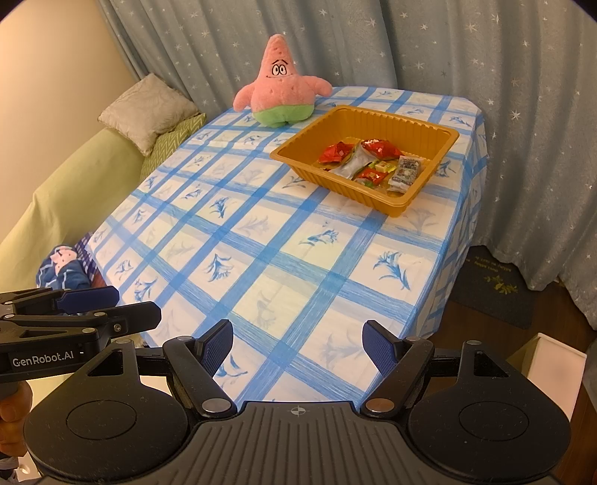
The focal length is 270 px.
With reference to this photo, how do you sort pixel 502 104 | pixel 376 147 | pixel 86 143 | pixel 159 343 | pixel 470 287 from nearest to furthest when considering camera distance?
pixel 159 343 < pixel 376 147 < pixel 502 104 < pixel 470 287 < pixel 86 143

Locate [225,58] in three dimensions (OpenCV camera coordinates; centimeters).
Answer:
(-32.0, -88.6, 98.3)

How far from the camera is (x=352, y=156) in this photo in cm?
46.3

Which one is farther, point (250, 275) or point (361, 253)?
point (250, 275)

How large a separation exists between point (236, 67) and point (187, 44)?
0.36m

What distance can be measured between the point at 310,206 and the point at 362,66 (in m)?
0.58

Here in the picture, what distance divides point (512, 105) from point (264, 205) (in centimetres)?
77.8

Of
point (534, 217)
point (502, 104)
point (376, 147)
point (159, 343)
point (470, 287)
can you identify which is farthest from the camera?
point (470, 287)

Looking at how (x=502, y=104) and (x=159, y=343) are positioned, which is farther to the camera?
(x=502, y=104)

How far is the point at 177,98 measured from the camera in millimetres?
1303

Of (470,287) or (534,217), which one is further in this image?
(470,287)

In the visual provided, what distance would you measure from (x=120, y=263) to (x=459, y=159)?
72.4 cm

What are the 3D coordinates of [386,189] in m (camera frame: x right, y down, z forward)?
(0.144, -0.111, 0.429)

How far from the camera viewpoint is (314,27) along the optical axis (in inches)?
28.85

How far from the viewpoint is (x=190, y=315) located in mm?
391

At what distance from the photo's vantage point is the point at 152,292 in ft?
1.47

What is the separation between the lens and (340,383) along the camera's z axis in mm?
276

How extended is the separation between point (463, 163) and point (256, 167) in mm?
430

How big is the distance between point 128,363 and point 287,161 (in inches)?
16.95

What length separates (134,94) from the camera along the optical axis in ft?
3.86

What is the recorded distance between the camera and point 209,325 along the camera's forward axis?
37.0cm

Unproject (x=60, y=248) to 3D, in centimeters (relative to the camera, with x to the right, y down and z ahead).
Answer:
(-117.2, -4.8, 100.9)

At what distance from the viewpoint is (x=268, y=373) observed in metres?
0.31
